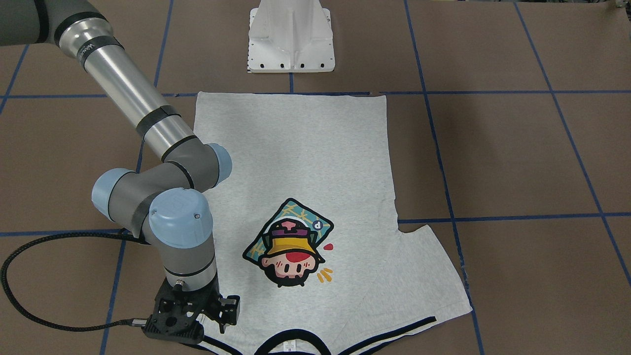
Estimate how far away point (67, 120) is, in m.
0.929
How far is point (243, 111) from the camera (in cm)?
96.1
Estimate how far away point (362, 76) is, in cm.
103.5
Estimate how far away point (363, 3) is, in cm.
117.3
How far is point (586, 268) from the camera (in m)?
0.817
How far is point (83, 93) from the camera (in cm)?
96.9
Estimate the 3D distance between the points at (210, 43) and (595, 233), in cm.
119.9
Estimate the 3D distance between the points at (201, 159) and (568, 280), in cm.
86.9
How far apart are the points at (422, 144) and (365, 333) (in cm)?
51.9
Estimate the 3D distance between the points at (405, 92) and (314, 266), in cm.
58.0
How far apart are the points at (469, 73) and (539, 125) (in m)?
0.254
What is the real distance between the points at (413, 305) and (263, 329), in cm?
33.5
